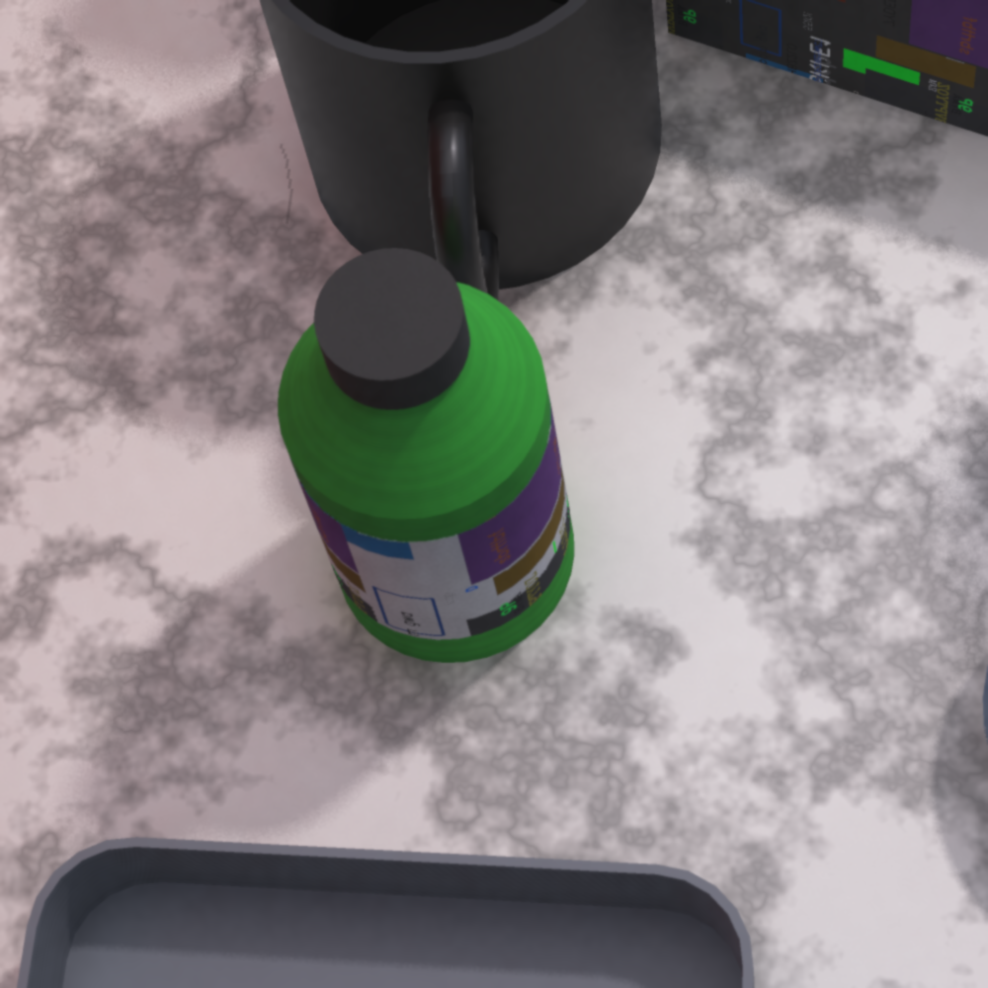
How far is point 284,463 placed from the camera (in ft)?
2.10

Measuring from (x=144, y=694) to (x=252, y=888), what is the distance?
5.7cm

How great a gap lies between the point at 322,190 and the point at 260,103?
1.79 inches

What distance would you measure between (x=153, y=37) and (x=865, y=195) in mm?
195

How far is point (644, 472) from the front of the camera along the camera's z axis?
63.1 centimetres

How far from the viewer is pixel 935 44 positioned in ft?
2.08

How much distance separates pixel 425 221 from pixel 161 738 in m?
0.14

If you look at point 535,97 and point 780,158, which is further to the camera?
point 780,158

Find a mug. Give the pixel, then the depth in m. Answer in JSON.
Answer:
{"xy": [486, 107], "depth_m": 0.583}

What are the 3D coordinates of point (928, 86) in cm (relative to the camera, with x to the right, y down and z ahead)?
(10.8, -10.1, 65.2)

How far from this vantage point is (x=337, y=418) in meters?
0.54

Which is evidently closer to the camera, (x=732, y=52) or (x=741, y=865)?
(x=741, y=865)

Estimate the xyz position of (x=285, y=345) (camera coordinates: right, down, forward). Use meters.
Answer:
(-0.052, -0.037, 0.655)

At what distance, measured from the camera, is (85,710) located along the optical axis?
61.9 cm

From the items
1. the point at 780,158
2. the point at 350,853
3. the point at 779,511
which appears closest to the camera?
the point at 350,853

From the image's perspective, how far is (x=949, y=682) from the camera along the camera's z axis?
600 millimetres

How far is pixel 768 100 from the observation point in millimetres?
672

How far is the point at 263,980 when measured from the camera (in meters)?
0.58
